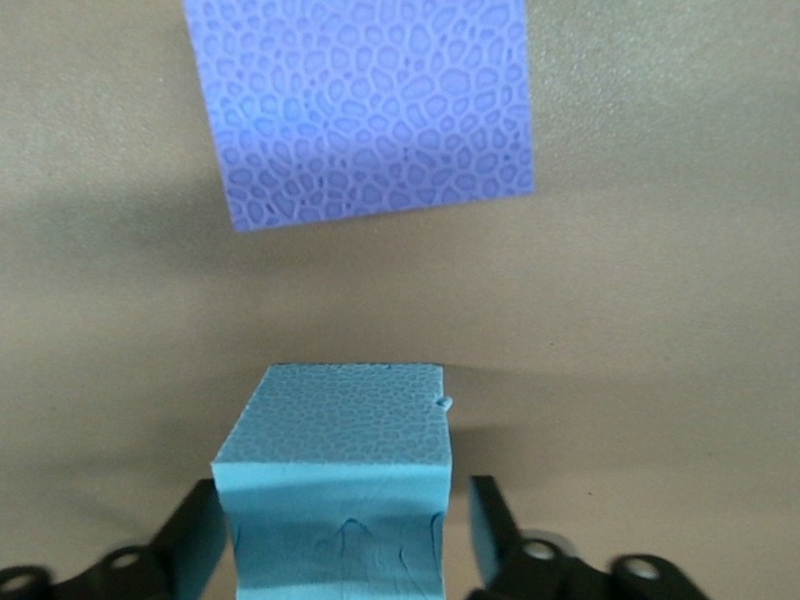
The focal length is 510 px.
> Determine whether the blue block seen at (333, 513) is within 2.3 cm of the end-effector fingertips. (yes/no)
No
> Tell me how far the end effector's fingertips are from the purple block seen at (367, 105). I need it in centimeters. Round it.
12
